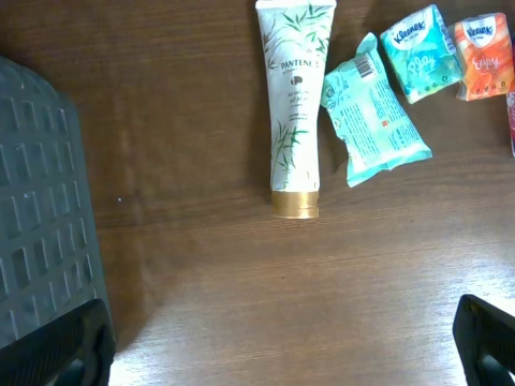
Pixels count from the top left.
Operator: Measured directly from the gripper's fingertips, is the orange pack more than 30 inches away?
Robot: no
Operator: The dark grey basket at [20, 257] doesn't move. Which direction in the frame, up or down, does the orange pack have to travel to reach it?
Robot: down
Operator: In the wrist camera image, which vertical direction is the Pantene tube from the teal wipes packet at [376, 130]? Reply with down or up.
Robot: up
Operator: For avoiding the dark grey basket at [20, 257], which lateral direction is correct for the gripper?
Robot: right
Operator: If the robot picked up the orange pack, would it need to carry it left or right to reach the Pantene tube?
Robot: left
